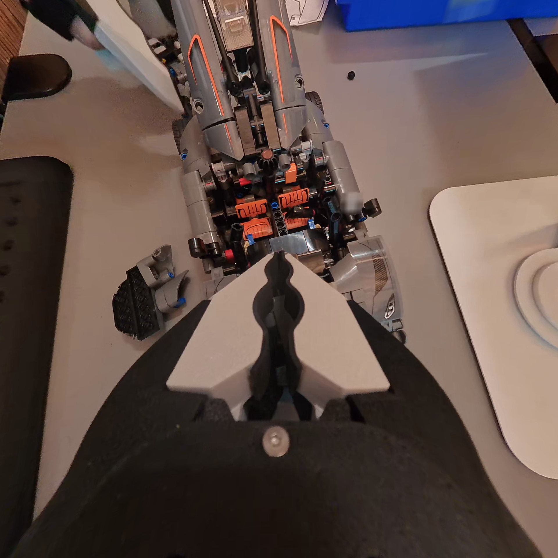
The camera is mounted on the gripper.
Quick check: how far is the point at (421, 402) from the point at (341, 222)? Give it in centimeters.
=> 12.2
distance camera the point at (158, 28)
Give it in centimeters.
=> 20.1
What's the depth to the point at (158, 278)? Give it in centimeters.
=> 18.7
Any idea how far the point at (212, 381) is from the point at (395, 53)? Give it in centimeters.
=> 38.6
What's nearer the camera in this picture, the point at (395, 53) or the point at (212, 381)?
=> point at (212, 381)
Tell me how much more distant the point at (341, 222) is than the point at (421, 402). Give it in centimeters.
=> 10.0
